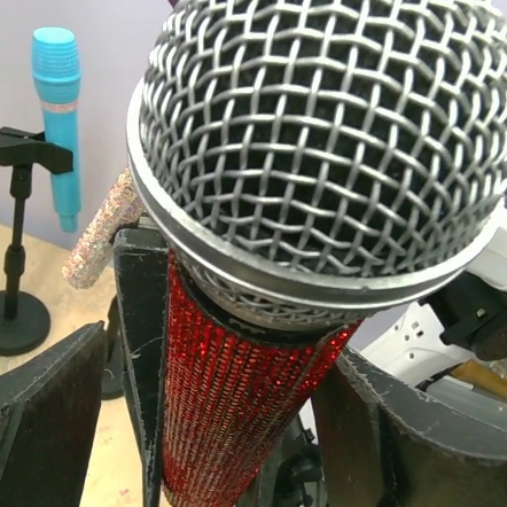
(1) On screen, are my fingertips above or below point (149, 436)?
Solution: above
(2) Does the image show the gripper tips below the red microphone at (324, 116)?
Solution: yes
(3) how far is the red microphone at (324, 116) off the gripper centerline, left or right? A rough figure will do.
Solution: right: 2cm
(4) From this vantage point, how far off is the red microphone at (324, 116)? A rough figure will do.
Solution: 6cm
